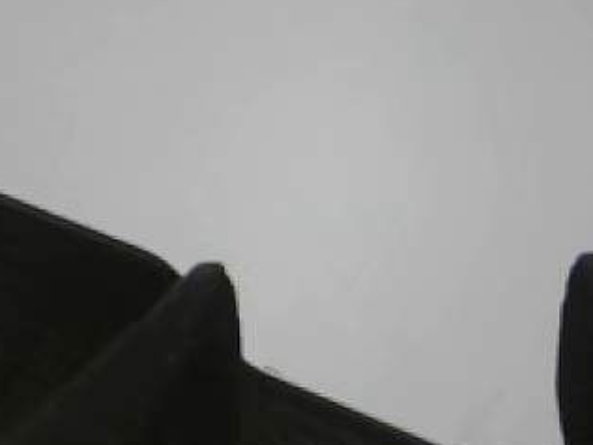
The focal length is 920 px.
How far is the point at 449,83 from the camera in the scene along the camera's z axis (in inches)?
13.97

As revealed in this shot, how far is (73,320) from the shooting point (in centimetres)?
104.9

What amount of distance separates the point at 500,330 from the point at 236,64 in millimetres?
149

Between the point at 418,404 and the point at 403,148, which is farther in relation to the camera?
the point at 403,148

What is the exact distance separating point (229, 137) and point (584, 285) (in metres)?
0.264

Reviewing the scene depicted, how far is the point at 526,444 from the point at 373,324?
0.065 m

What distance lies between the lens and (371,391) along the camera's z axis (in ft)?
1.038

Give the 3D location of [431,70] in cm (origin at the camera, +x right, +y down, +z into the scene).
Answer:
(5.3, -6.0, 35.8)

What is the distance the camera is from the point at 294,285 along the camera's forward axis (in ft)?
1.096

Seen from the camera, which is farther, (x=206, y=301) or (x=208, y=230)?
(x=208, y=230)

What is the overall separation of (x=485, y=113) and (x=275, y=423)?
0.694 metres

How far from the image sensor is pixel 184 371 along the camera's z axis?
98 millimetres

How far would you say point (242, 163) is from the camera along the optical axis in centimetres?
35.5

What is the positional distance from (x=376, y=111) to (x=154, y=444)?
0.277m

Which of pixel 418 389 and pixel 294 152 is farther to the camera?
pixel 294 152

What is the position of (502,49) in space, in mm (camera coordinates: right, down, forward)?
(82, -69, 357)

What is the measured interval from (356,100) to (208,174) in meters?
0.064

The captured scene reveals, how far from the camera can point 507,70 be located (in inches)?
13.91

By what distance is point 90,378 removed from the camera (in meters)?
0.094

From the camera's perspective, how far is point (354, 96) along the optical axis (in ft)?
1.177

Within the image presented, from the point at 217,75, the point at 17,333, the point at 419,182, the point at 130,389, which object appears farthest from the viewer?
the point at 17,333

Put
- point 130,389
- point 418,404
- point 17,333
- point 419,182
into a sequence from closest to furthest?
1. point 130,389
2. point 418,404
3. point 419,182
4. point 17,333

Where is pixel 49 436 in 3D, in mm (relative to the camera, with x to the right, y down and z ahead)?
(-21, 18, 84)
